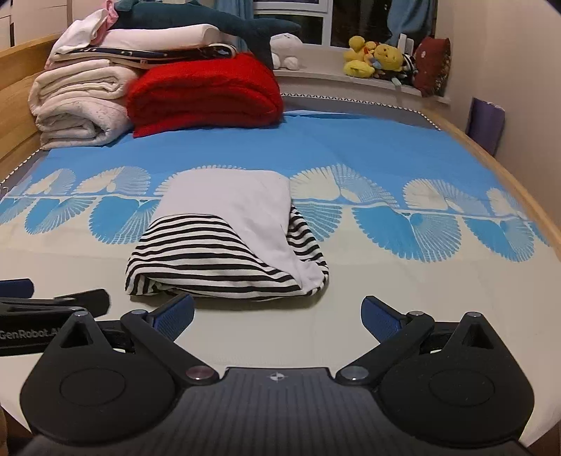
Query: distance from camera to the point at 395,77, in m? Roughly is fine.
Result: Along the camera's viewing axis, the point at 395,77 is 1.23m out.
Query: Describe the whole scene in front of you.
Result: You are facing a bed covered by a cream sheet with blue and fan-like patterns, with a crumpled grey and black-and-white striped cloth lying on it. Folded blankets and a bulky red bedding item are piled at the far end, and soft toys sit on a ledge by the window. Your black gripper fingers are at the bottom of the view.
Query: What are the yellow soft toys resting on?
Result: The yellow soft toys are resting on the white ledge by the window.
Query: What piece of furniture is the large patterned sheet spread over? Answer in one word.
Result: Bed
